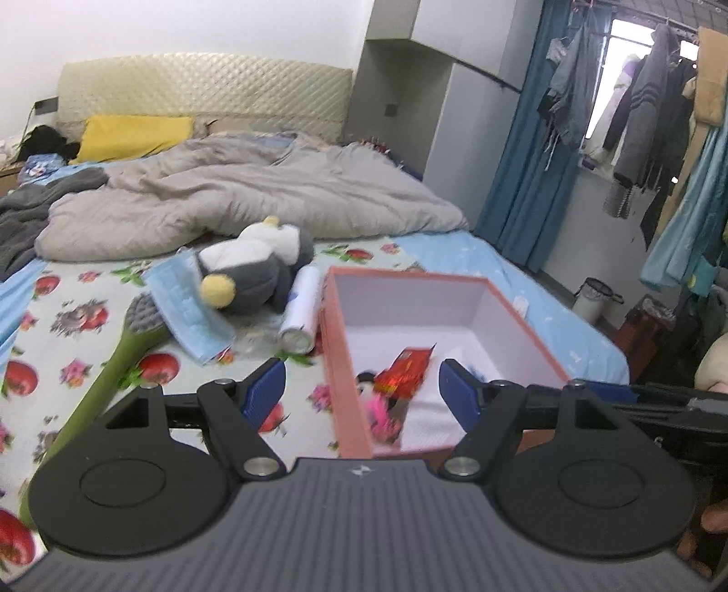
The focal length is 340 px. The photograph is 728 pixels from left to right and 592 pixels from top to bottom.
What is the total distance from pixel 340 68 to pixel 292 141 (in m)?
1.006

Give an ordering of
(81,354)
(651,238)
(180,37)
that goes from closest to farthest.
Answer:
(81,354)
(651,238)
(180,37)

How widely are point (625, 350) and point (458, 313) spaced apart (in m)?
1.401

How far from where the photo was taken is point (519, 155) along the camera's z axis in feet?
7.336

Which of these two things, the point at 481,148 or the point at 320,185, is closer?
the point at 320,185

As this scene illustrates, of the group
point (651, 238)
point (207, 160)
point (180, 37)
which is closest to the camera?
point (207, 160)

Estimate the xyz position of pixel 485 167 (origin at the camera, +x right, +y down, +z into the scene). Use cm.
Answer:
(91.3, -88.7, 232.7)

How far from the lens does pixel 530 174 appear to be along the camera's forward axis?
7.095 feet

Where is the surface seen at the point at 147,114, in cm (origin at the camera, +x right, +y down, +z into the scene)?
(-119.8, -95.0, 143.1)

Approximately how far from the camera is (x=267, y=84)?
5.545 feet

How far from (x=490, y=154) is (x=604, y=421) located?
2578mm

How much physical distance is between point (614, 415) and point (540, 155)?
98.96 inches

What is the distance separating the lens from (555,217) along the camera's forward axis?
214.0 centimetres

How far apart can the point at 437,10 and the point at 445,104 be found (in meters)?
0.615

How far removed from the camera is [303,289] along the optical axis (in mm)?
599

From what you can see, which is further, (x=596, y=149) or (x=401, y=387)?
(x=596, y=149)

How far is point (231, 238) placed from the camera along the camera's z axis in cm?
76.2

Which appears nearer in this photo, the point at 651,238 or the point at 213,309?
the point at 213,309

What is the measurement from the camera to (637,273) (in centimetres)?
171.3

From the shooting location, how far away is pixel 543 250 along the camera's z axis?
89.60 inches

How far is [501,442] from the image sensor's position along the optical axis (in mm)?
66

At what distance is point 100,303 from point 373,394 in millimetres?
513

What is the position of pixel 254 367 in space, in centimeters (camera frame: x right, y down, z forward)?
(-16.5, 12.2, 48.7)
